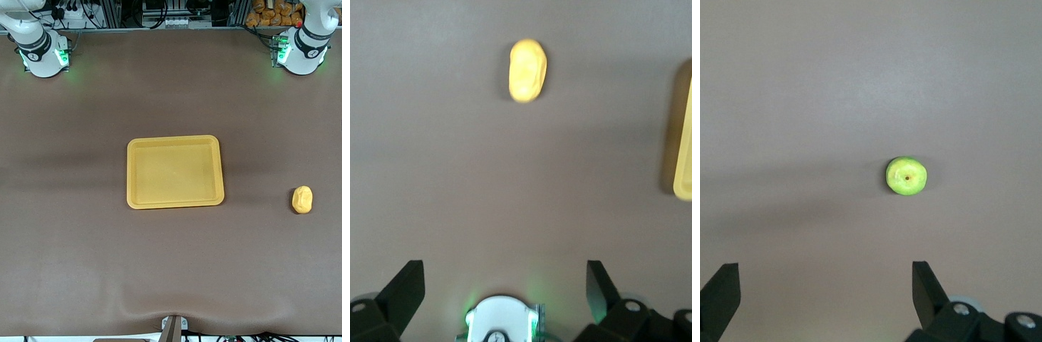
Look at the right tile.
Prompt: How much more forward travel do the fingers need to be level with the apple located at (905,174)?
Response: ~41.1 centimetres

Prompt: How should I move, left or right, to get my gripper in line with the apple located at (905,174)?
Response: Right

